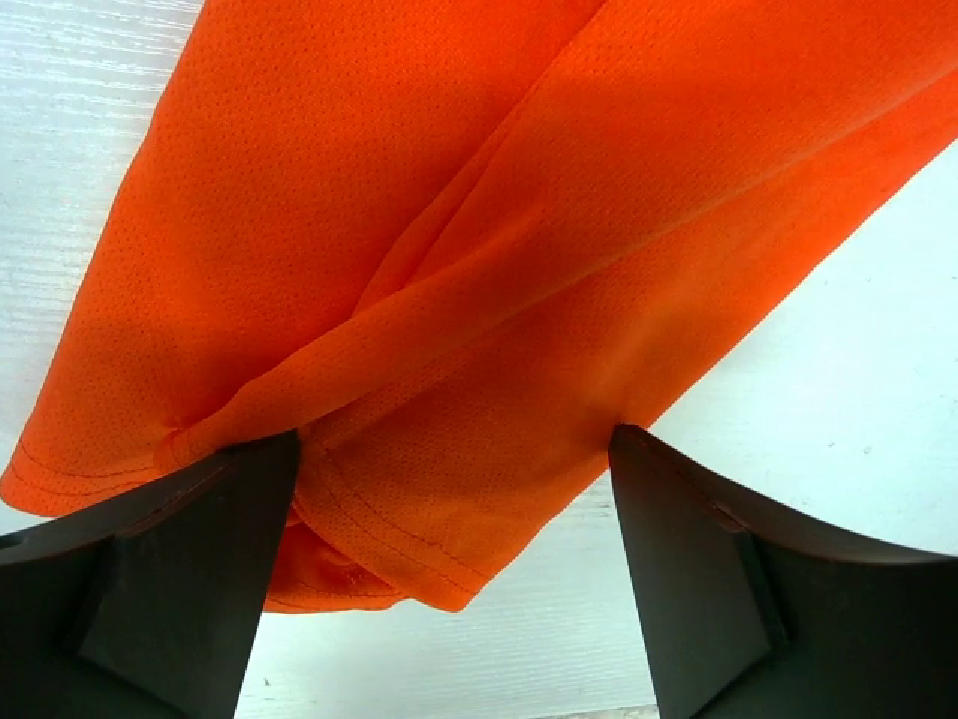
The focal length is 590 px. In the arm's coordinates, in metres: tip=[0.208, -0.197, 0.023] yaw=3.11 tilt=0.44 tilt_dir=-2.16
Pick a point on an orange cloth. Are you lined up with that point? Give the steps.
Orange cloth: at (451, 238)
Where the gripper would land: (451, 435)
Gap right in the image ≈ -0.001 m
Gap up in the image ≈ 0.053 m
Image right, in the arm's axes = (cos(yaw), sin(yaw)) = (cos(3.11), sin(3.11)) = (-1.000, 0.032)
Image up, in the arm's axes = (-sin(yaw), cos(yaw)) = (-0.032, -1.000)
Move = gap right × image right + gap up × image up = -0.001 × (-1.000, 0.032) + 0.053 × (-0.032, -1.000) = (-0.001, -0.053) m
Target = tip + move = (0.208, -0.197) + (-0.001, -0.053) = (0.207, -0.250) m
Length of the move = √((-0.001)² + (-0.053)²) = 0.053 m
Lined up (within 0.02 m)? 0.053 ≥ 0.02, so no
